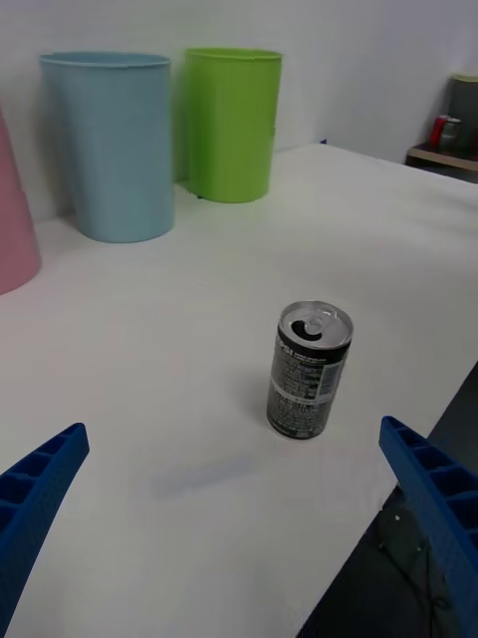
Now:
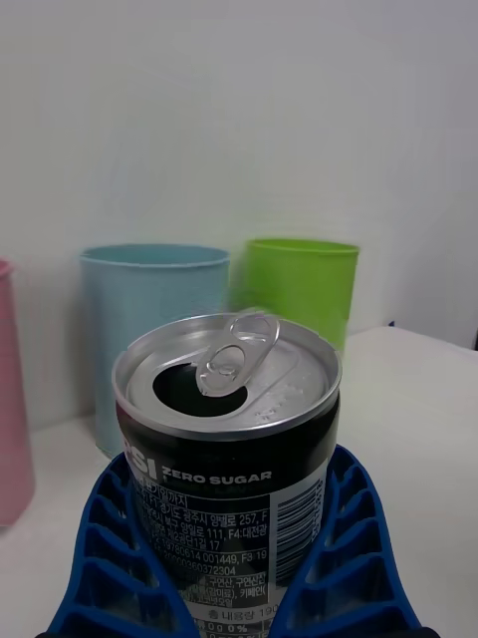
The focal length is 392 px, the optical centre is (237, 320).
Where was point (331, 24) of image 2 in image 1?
out of view
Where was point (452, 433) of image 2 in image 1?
[350, 213]
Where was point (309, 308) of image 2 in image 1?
[240, 113]
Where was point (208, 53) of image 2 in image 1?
out of view
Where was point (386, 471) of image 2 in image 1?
[297, 235]
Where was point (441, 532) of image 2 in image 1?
[325, 262]
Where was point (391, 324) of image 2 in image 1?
[323, 142]
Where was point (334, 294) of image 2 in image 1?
[260, 99]
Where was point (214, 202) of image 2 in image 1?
[149, 6]
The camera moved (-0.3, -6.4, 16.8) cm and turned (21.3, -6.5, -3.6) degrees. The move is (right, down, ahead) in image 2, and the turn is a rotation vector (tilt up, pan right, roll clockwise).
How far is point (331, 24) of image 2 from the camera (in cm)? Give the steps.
Match in image 1: out of view, so can't triangulate
Estimated depth ≈ 59.3 cm
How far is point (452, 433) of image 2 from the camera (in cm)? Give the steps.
Match in image 1: (350, 213)
Lens distortion: small
With the camera's turn undone = (350, 213) rotated by (-21.3, 6.5, 3.6) degrees = (399, 369)
Shift in y = 369 - 433 = -64 px
Pixels from centre = 369 - 320 = 49 px
Depth = (focal length * move down - pixels from centre * move ahead) / shift = (392 * (-6.4) - 49 * 16.8) / (-64) = (-2508.8 - 823.2) / (-64) = -3332 / (-64) = 52.1 cm
